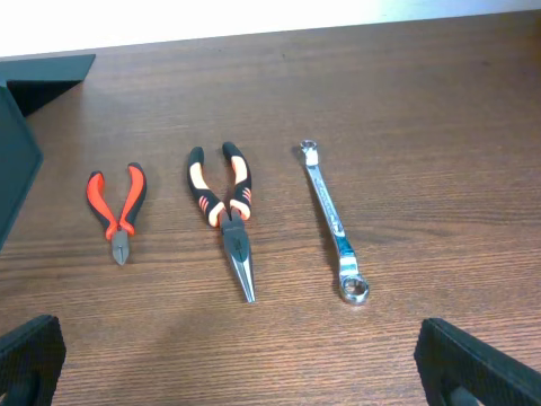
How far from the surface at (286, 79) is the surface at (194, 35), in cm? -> The surface at (194, 35) and the surface at (286, 79) sit about 19.8 cm from each other.
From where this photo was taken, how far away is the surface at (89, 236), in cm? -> The camera is separated from the surface at (89, 236) by 28.3 cm.
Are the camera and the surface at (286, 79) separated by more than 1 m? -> Nope.
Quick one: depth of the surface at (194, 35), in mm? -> From the lens, the surface at (194, 35) is about 558 mm away.
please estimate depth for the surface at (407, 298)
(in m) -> Seen from the camera, the surface at (407, 298) lies at a depth of 0.253 m.
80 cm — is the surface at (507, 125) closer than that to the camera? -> Yep.
